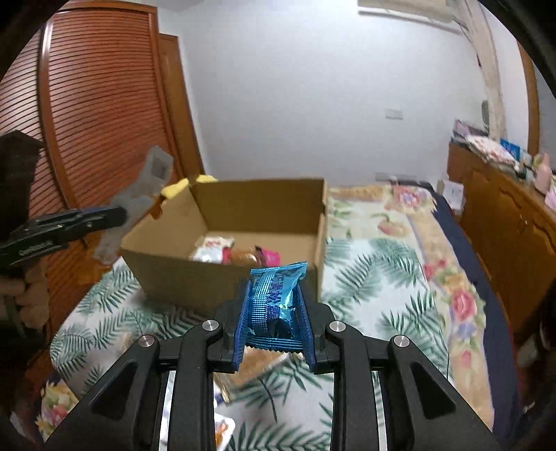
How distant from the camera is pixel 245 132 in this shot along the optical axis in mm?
1928

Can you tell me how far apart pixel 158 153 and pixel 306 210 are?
11.97 inches

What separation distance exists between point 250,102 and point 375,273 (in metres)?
1.93

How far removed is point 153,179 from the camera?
7.06 inches

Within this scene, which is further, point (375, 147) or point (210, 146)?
point (210, 146)

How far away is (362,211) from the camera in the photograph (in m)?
1.01

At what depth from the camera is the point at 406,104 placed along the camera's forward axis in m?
1.35

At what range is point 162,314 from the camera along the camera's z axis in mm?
307

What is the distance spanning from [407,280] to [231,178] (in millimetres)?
2174

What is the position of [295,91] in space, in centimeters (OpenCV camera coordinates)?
(20.1, -121.9, 158.2)

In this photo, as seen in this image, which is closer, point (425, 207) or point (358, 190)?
point (425, 207)

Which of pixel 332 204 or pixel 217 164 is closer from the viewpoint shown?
pixel 332 204

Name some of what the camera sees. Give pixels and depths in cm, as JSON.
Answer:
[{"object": "cardboard box", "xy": [222, 278], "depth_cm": 23.1}, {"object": "blue packet", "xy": [276, 298], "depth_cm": 10.7}]

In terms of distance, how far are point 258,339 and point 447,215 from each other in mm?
1207

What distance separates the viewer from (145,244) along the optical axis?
0.34 metres

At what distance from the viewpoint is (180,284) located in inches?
10.58

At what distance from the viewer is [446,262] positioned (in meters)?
0.61

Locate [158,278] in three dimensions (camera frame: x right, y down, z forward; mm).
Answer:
(-168, 72, 280)
